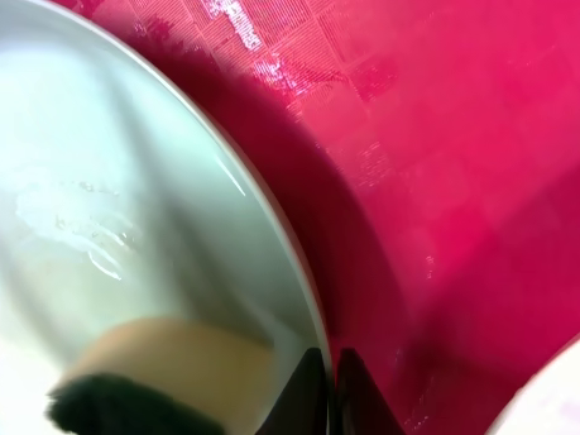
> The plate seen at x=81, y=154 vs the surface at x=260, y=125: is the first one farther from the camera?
yes
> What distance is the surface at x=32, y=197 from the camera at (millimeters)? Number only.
128
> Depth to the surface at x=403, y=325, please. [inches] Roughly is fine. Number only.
4
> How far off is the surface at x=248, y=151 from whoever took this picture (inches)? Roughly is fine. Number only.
4
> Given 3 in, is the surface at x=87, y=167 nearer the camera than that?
no
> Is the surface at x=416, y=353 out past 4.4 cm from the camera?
yes
